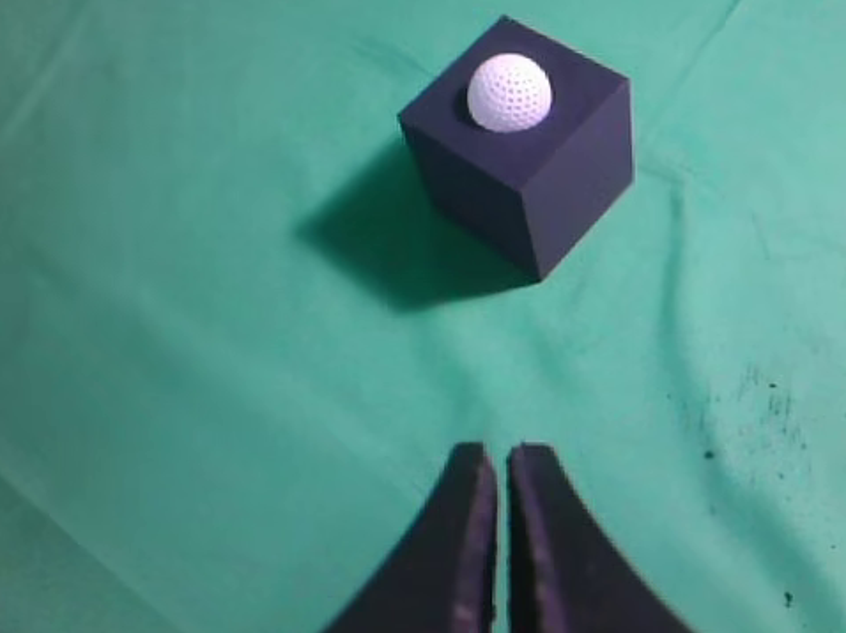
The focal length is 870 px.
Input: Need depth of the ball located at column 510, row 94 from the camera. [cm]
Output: It's about 40.3 cm away.
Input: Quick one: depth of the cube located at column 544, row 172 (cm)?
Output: The cube located at column 544, row 172 sits about 39.5 cm away.
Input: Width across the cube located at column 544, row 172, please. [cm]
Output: Probably around 11.3 cm.
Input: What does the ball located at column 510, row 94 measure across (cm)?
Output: The ball located at column 510, row 94: about 3.9 cm.
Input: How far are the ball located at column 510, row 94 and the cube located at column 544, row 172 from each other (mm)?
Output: Looks like 41 mm.
